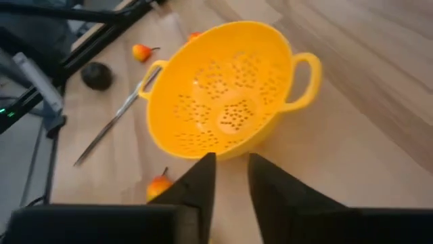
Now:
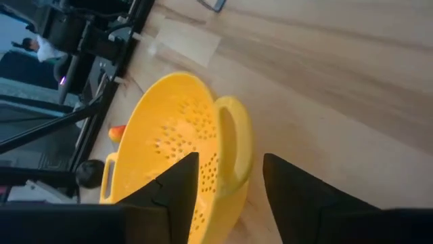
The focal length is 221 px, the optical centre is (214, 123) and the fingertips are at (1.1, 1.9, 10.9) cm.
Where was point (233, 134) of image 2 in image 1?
[303, 77]
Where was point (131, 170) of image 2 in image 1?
[171, 83]
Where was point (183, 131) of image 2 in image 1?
[226, 72]
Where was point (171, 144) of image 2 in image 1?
[209, 78]
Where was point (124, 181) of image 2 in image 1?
[164, 86]
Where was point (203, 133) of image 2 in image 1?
[242, 81]
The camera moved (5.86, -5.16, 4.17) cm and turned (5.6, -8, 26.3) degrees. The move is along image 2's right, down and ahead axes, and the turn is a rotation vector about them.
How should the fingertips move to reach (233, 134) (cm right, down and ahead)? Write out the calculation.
In image 1: (303, 77)
Lens distortion: small
Without the rotation = (303, 77) rotated by (-5.6, 8, -26.3) degrees = (311, 54)
Parallax in y = 54 − 134 = -80 px
Pixels from centre = 54 − 123 = -69 px
Depth = (focal length × move down − pixels from centre × move ahead) ÷ parallax = (221 × (-5.16) − (-69) × 4.17) ÷ (-80) = (-1140.36 − (-287.73)) ÷ (-80) = -852.63 ÷ (-80) = 10.7 cm
Right of the camera = (x − centre x) × depth ÷ focal length = (233 − 214) × 10.7 ÷ 221 = 0.9 cm
Down from the camera = (y − centre y) × depth ÷ focal length = (134 − 123) × 10.7 ÷ 221 = 0.5 cm
Offset = (right, down, depth) − fingertips = (0.9, 0.5, 10.7) − (1.1, 1.9, 10.9) = (-0.2, -1.4, -0.2) cm
Between the fingers? maybe
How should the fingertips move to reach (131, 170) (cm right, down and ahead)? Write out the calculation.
In image 1: (171, 83)
Lens distortion: small
Without the rotation = (171, 83) rotated by (-5.6, 8, -26.3) degrees = (194, 120)
Parallax in x = 194 − 131 = 63 px
Pixels from centre = 194 − 214 = -20 px
Depth = (focal length × move right − pixels from centre × move ahead) ÷ parallax = (221 × 5.86 − (-20) × 4.17) ÷ 63 = (1295.06 − (-83.4)) ÷ 63 = 1378.46 ÷ 63 = 21.9 cm
Right of the camera = (x − centre x) × depth ÷ focal length = (131 − 214) × 21.9 ÷ 221 = -8.2 cm
Down from the camera = (y − centre y) × depth ÷ focal length = (170 − 123) × 21.9 ÷ 221 = 4.7 cm
Offset = (right, down, depth) − fingertips = (-8.2, 4.7, 21.9) − (1.1, 1.9, 10.9) = (-9.3, 2.8, 11.0) cm
Between the fingers? no
